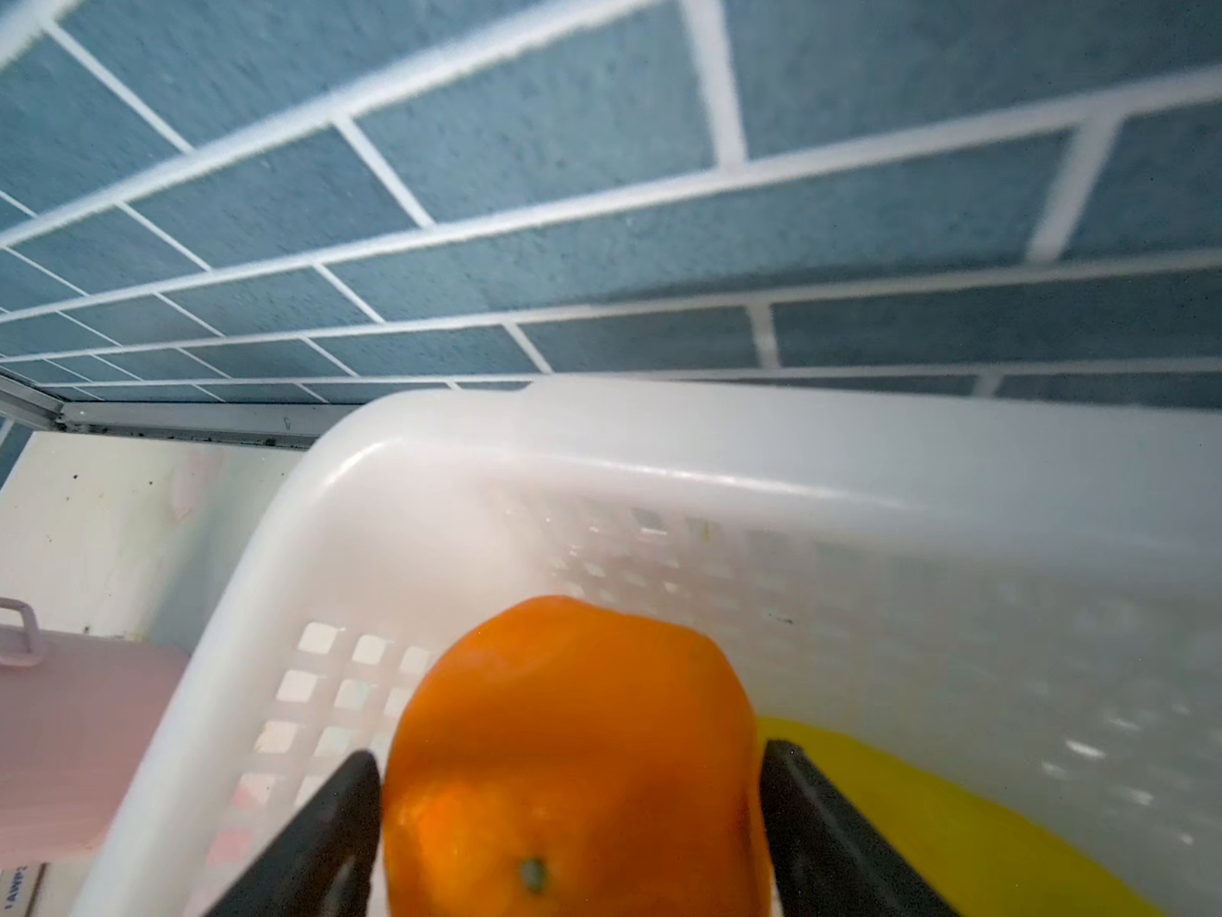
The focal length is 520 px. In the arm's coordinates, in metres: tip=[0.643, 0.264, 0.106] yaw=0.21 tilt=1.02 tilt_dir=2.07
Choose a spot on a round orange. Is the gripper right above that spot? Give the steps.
Round orange: at (574, 766)
Going straight down, the gripper lands at: (558, 773)
Error right in the image ~ 0.007 m
Error up in the image ~ 0.000 m
Image right, in the arm's axes = (cos(yaw), sin(yaw)) = (cos(0.21), sin(0.21)) = (0.978, 0.208)
Image up, in the arm's axes = (-sin(yaw), cos(yaw)) = (-0.208, 0.978)
Move = error right * image right + error up * image up = 0.007 * (0.978, 0.208) + 0.000 * (-0.208, 0.978) = (0.007, 0.001) m
New position = tip + move = (0.643, 0.264) + (0.007, 0.001) = (0.650, 0.265) m
Length of the move = sqrt(0.007**2 + 0.001**2) = 0.007 m
Lined up (within 0.02 m)? 0.007 < 0.02, so yes
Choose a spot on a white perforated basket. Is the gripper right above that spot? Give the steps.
White perforated basket: at (926, 520)
Going straight down, the gripper lands at: (558, 773)
Error right in the image ~ 0.062 m
Error up in the image ~ 0.027 m
Image right, in the arm's axes = (cos(yaw), sin(yaw)) = (cos(0.21), sin(0.21)) = (0.978, 0.208)
Image up, in the arm's axes = (-sin(yaw), cos(yaw)) = (-0.208, 0.978)
Move = error right * image right + error up * image up = 0.062 * (0.978, 0.208) + 0.027 * (-0.208, 0.978) = (0.055, 0.039) m
New position = tip + move = (0.643, 0.264) + (0.055, 0.039) = (0.698, 0.303) m
Length of the move = sqrt(0.055**2 + 0.039**2) = 0.067 m
Lined up (within 0.02 m)? 0.067 >= 0.02, so no
